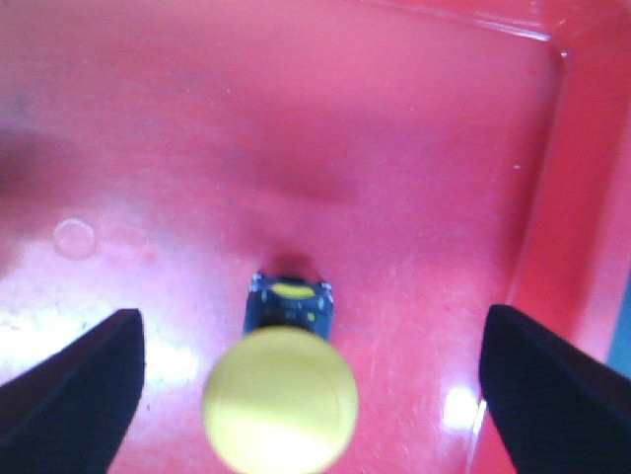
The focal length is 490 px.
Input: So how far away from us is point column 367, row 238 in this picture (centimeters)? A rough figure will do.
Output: Point column 367, row 238 is at a depth of 20 cm.
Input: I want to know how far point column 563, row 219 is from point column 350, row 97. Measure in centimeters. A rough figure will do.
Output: Taking depth into account, point column 563, row 219 and point column 350, row 97 are 9 cm apart.
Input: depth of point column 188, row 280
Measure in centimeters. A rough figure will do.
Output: From the viewpoint of this photo, point column 188, row 280 is 20 cm away.
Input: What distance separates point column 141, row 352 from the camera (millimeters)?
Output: Point column 141, row 352 sits 106 mm from the camera.
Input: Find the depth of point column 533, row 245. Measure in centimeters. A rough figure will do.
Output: The range from the camera to point column 533, row 245 is 20 cm.
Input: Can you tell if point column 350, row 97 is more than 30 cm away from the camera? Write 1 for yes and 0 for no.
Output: 0
